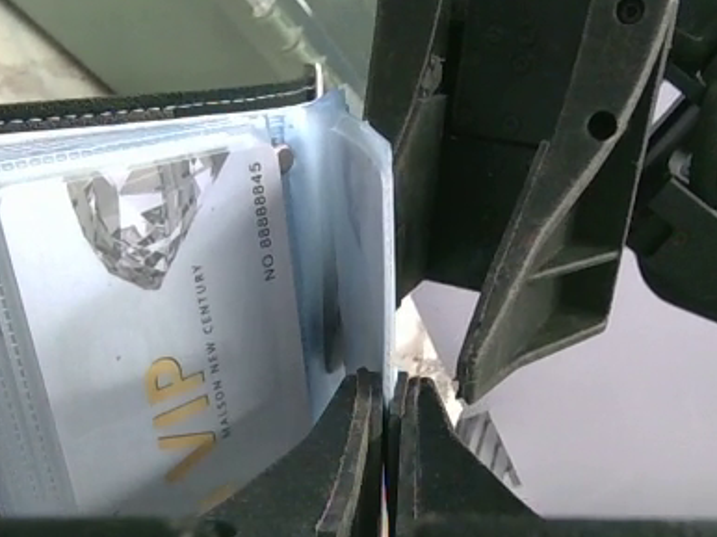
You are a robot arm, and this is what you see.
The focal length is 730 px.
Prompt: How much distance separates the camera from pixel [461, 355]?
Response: Roughly 167 millimetres.

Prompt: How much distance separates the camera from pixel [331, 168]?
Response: Roughly 156 millimetres.

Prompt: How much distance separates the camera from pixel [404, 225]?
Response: Roughly 213 millimetres.

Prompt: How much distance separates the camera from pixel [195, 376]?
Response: Roughly 151 millimetres.

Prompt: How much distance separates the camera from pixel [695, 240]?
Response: Roughly 277 millimetres.

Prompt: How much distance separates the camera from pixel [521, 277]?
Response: Roughly 173 millimetres.

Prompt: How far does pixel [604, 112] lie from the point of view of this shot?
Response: Roughly 190 millimetres.

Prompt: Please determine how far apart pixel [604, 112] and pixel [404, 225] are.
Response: Roughly 64 millimetres.

